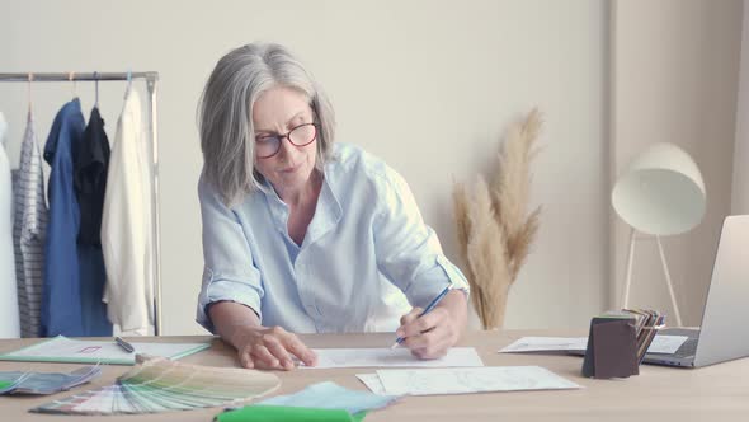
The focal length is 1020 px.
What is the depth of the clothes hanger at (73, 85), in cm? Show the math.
Endpoints: (71, 71), (73, 98)
Actual size ≈ 9.2 cm
Size in pixels = √((73 − 71)² + (98 − 71)²) = 27 px
Depth = focal length × actual size / size in pixels = 1020 × 9.2 / 27 = 347.6 cm
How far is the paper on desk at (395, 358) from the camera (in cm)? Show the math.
Endpoints: (316, 358), (480, 357)
Actual size ≈ 30.2 cm
Size in pixels = √((480 − 316)² + (358 − 357)²) = 164 px
Depth = focal length × actual size / size in pixels = 1020 × 30.2 / 164 = 187.8 cm
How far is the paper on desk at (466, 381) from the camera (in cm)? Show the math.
Endpoints: (381, 384), (568, 379)
Actual size ≈ 30.9 cm
Size in pixels = √((568 − 381)² + (384 − 379)²) = 187 px
Depth = focal length × actual size / size in pixels = 1020 × 30.9 / 187 = 168.5 cm
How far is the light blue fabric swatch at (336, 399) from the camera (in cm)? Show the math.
Endpoints: (257, 404), (397, 397)
Actual size ≈ 20.9 cm
Size in pixels = √((397 − 257)² + (404 − 397)²) = 140 px
Depth = focal length × actual size / size in pixels = 1020 × 20.9 / 140 = 152.3 cm
